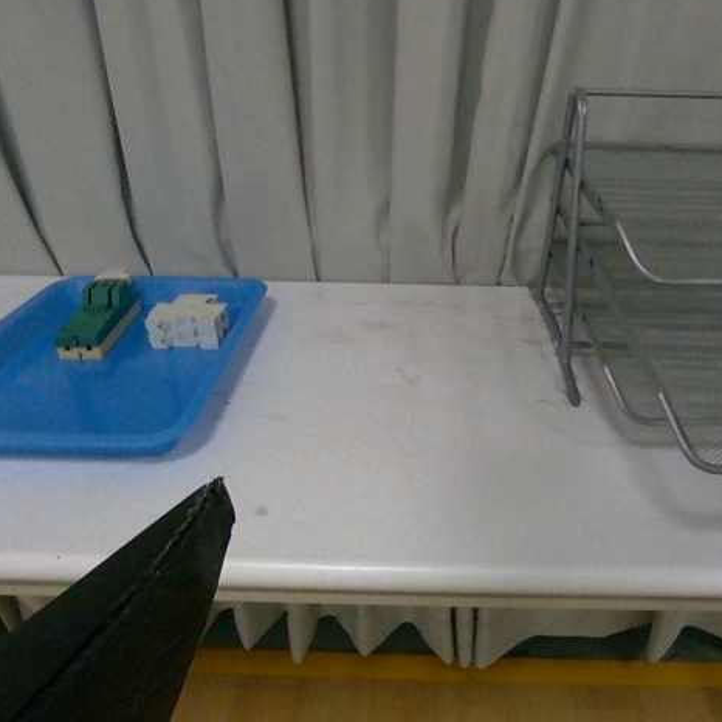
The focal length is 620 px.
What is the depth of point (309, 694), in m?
1.11
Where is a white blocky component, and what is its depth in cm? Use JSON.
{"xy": [194, 319], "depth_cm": 64.4}
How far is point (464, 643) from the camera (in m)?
1.00
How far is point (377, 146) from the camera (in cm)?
71.7
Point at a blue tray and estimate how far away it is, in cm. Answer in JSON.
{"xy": [5, 395], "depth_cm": 58.3}
